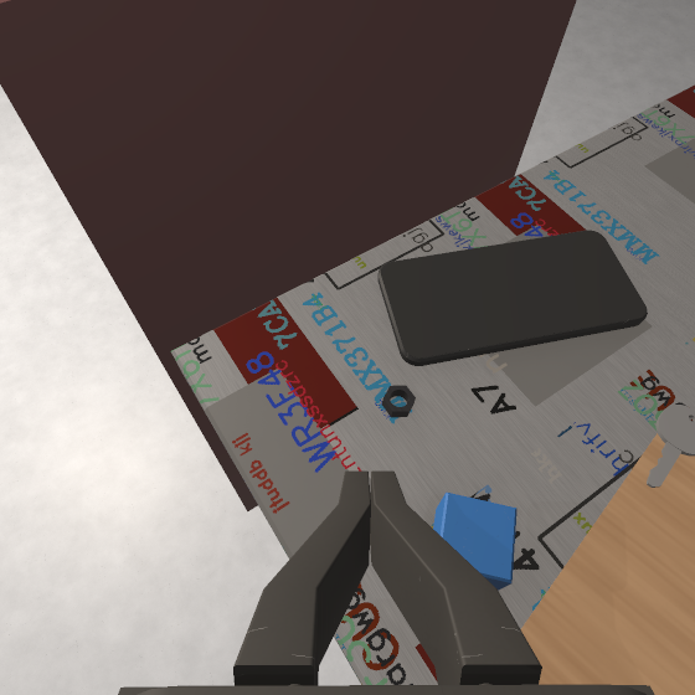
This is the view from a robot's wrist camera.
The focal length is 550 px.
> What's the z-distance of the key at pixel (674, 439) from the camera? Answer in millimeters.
Depth: 301 millimeters.
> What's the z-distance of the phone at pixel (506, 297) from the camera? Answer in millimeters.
Depth: 343 millimeters.
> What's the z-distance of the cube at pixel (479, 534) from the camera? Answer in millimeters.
Depth: 245 millimeters.
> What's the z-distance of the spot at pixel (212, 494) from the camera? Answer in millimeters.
Depth: 1204 millimeters.
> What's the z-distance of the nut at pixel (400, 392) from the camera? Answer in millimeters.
Depth: 312 millimeters.
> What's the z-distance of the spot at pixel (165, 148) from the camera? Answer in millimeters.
Depth: 414 millimeters.
